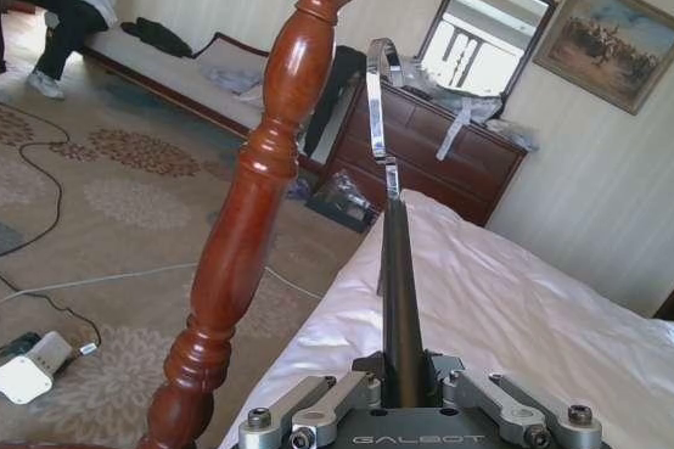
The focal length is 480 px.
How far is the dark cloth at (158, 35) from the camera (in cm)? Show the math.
True span ~ 47.4 cm
Edges: (129, 22), (191, 51)
Span in the image = sqrt((191 - 129)**2 + (51 - 22)**2) = 68 px
Distance = focal length * true span / span in the image = 480 * 47.4 / 68 = 334.6 cm
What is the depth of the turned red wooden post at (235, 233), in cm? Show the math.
True span ~ 8.0 cm
Edges: (214, 226), (267, 245)
Span in the image = sqrt((267 - 214)**2 + (245 - 226)**2) = 56 px
Distance = focal length * true span / span in the image = 480 * 8.0 / 56 = 68.6 cm
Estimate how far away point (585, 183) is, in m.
3.54
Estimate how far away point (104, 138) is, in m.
2.59
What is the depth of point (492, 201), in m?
3.20
